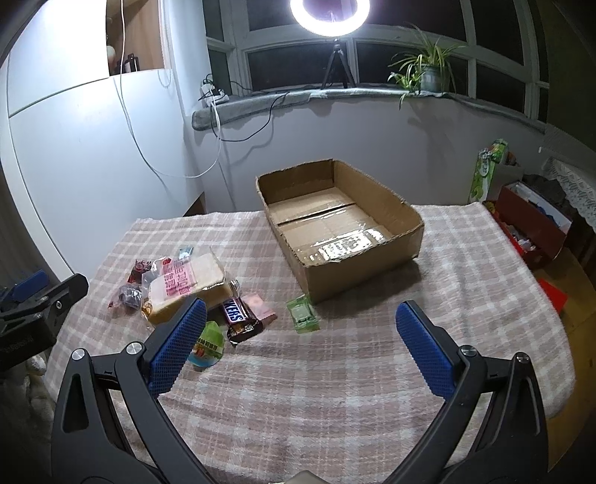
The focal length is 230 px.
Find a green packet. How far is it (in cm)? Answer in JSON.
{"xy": [301, 309], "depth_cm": 24.9}
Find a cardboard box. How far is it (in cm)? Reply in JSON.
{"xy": [342, 229], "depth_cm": 35.7}
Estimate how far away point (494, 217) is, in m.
0.59
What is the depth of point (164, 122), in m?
0.58
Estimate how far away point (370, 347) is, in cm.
20.2
